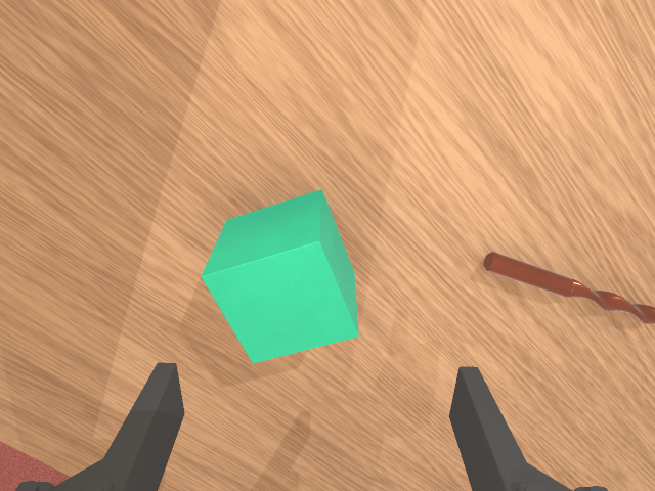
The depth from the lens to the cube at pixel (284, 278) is 18.3 centimeters.
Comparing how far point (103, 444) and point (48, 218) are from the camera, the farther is point (103, 444).
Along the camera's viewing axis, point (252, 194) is 22.0 centimeters out.
